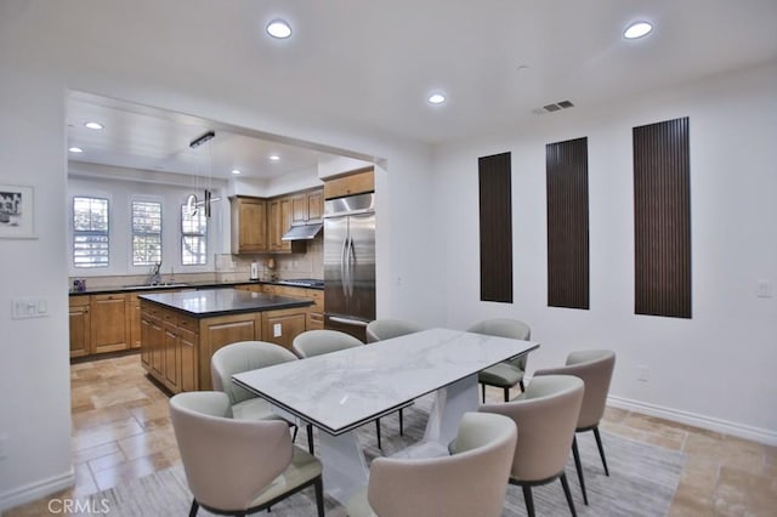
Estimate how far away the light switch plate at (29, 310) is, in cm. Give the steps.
Edge pixels: (11, 309), (48, 307)
Actual size: about 21.2 cm
Size in the image = sqrt((48 - 11)^2 + (309 - 307)^2) = 37 px
Focal length: about 400 px
Depth = focal length * actual size / size in the image = 400 * 21.2 / 37 = 229.2 cm
